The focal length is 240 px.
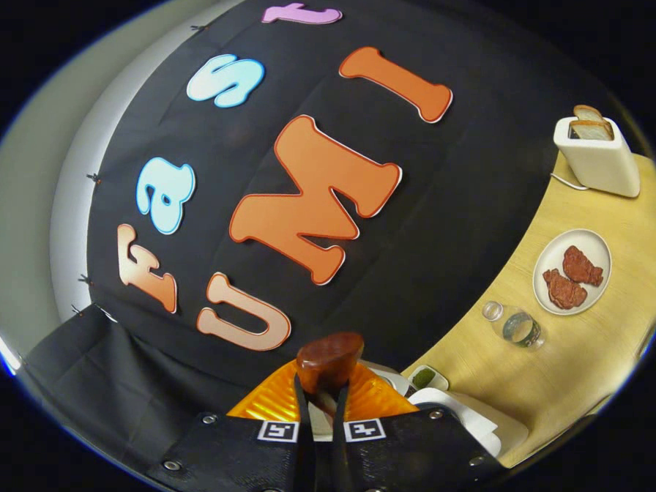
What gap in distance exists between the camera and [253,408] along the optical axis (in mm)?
70

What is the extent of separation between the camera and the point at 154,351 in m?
0.693

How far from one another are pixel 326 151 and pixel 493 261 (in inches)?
22.34

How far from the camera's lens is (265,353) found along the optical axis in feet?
2.337

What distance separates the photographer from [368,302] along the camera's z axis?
0.614 meters

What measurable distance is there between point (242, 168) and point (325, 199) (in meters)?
0.218

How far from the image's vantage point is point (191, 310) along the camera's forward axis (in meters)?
0.653

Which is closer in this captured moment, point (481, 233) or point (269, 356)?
point (481, 233)

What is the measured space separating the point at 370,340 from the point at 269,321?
0.313m

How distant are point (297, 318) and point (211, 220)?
389mm

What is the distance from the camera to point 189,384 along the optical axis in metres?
0.650

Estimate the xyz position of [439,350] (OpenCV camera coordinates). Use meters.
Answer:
(0.331, 0.343, 0.569)

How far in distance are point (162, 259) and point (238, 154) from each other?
0.432m

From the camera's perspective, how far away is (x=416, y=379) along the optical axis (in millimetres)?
553

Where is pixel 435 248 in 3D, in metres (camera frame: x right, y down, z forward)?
(0.276, 0.006, 0.559)

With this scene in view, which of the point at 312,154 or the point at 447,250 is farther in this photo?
the point at 447,250

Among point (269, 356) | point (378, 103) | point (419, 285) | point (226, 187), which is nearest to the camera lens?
point (378, 103)

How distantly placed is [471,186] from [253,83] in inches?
24.81

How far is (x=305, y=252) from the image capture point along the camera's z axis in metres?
0.568

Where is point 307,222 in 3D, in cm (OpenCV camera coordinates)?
(-4.7, -6.3, 54.5)

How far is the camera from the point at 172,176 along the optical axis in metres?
0.521

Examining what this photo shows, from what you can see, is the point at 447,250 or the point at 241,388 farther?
the point at 241,388

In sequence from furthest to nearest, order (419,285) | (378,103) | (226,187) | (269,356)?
1. (269,356)
2. (419,285)
3. (226,187)
4. (378,103)
